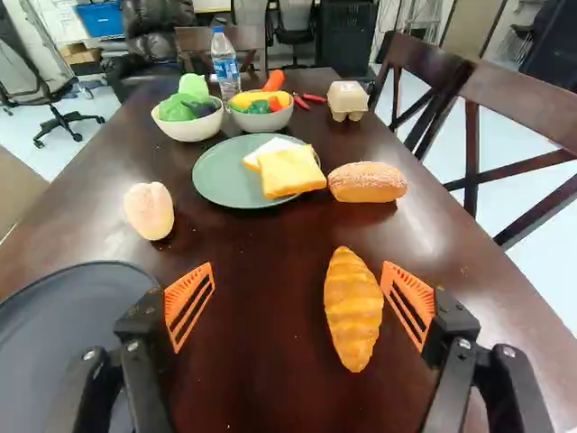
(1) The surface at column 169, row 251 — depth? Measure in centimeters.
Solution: 32.0 centimeters
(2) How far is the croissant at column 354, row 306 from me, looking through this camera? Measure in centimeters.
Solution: 22.2 centimeters
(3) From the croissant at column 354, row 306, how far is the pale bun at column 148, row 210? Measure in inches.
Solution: 12.2 inches
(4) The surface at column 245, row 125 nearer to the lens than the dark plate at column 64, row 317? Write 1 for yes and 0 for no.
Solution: 0
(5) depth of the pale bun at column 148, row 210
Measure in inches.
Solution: 12.3 inches
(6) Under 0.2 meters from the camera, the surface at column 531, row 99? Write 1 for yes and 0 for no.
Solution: 0
